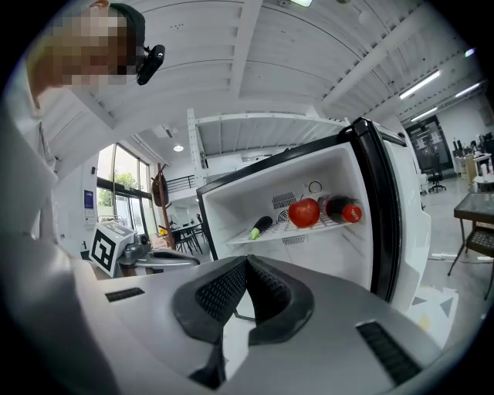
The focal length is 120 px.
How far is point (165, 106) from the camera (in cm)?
120.0
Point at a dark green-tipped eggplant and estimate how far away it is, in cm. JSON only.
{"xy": [261, 227], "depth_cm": 34.2}
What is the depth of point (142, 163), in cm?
456.0
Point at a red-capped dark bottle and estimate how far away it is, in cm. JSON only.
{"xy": [338, 207], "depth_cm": 18.9}
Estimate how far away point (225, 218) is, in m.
0.374
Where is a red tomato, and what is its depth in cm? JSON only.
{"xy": [303, 213], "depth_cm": 25.6}
